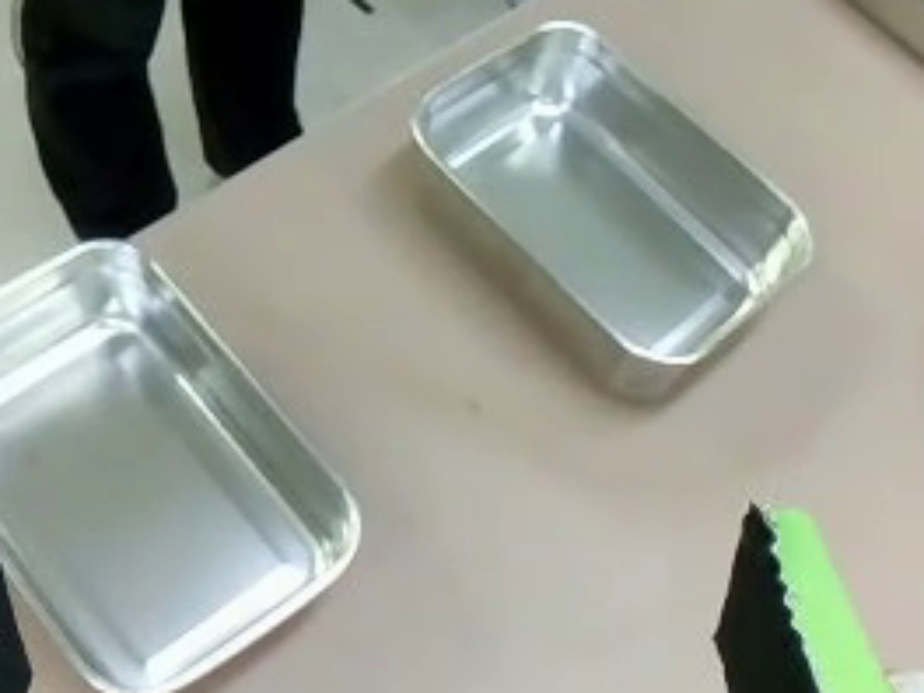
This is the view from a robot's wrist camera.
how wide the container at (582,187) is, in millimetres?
188mm.
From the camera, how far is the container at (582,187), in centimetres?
65.3cm.
